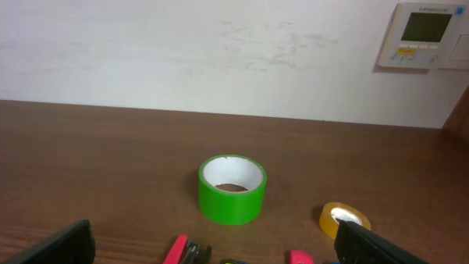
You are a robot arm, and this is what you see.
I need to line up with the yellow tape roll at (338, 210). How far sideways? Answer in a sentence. The off-center distance of the yellow tape roll at (338, 210) from the gripper centerline is 15.6 cm to the right.
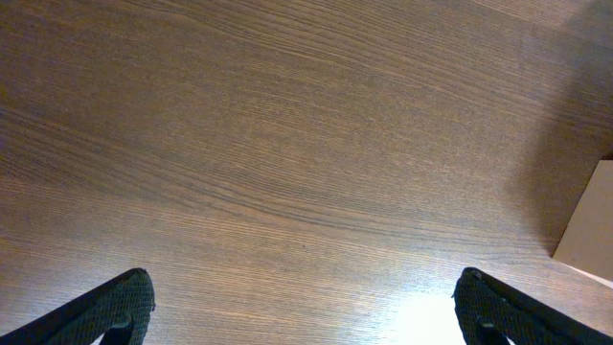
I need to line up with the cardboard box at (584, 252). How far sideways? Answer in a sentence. The off-center distance of the cardboard box at (584, 252) from the gripper centerline is 32.0 cm to the right.
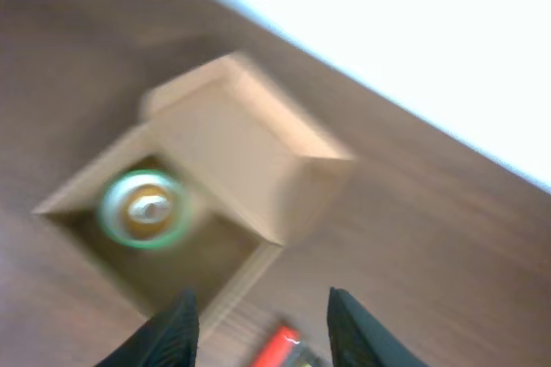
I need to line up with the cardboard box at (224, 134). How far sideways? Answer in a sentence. The off-center distance of the cardboard box at (224, 134) from the gripper centerline is 4.7 cm to the left.
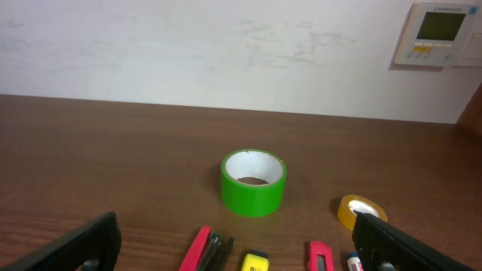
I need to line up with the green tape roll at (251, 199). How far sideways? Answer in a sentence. The off-center distance of the green tape roll at (251, 199) from the gripper centerline is 1.5 cm to the right.
